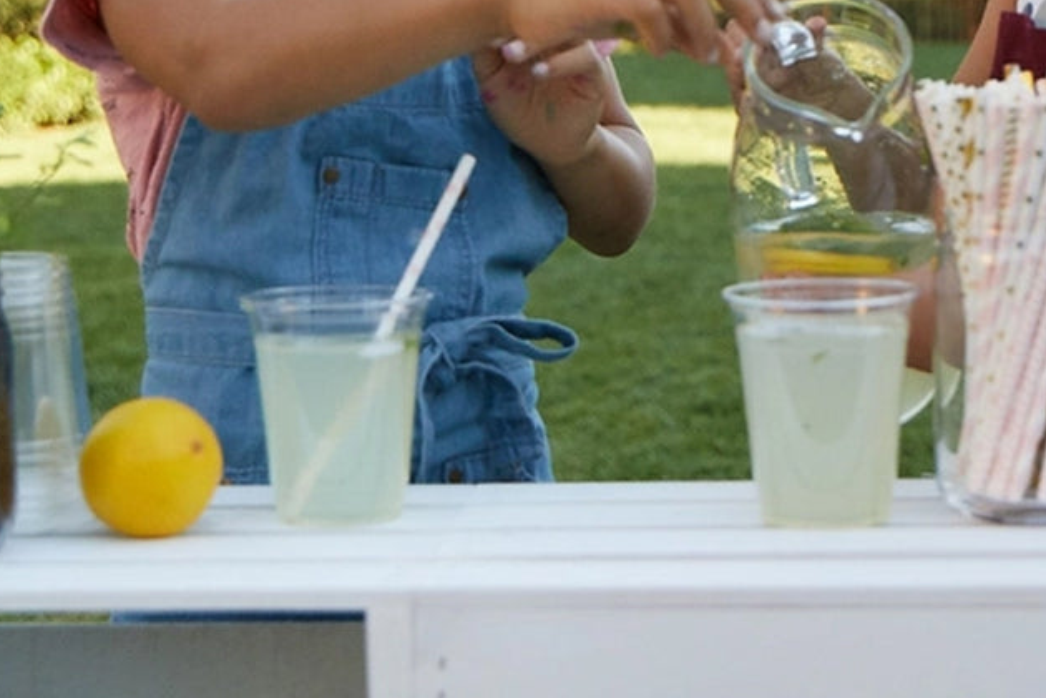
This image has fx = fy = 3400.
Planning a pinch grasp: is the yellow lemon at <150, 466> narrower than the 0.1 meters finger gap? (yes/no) Yes
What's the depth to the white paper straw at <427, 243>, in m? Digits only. 1.85
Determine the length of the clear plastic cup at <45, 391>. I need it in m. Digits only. 0.16
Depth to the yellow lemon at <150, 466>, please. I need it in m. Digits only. 1.83
